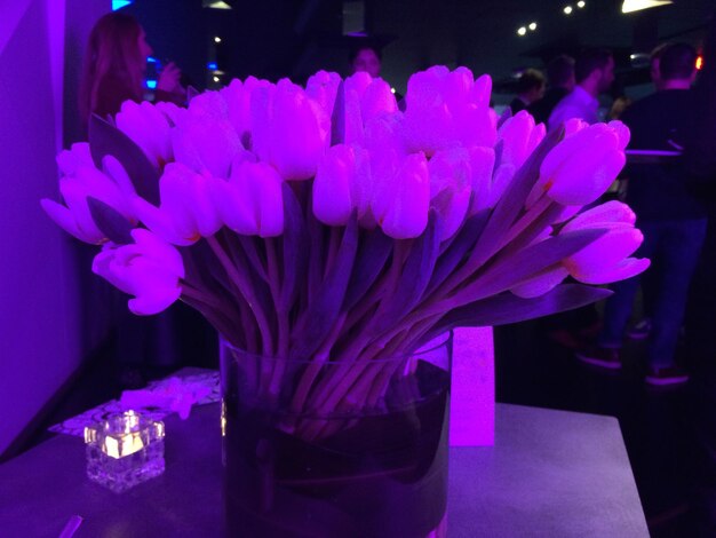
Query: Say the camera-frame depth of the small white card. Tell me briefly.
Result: Roughly 117 centimeters.
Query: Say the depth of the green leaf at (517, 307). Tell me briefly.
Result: Somewhere near 85 centimeters.
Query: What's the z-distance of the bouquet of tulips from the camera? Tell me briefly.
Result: Close to 79 centimeters.
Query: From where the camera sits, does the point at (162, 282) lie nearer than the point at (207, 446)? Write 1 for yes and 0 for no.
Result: 1
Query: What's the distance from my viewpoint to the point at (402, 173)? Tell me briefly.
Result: Maybe 75 centimeters.
